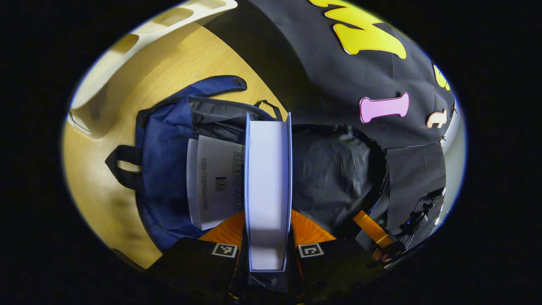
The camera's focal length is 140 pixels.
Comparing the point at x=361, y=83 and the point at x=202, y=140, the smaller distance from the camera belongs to the point at x=202, y=140.
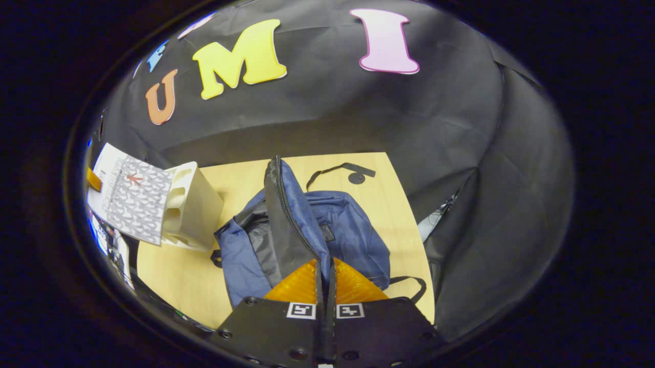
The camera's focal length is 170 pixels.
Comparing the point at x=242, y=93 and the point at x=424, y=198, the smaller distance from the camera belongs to the point at x=242, y=93.
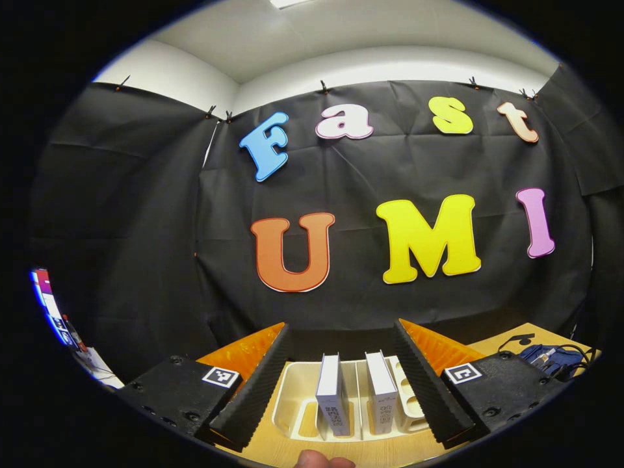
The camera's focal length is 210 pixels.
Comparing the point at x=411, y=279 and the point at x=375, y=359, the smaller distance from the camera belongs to the point at x=375, y=359.
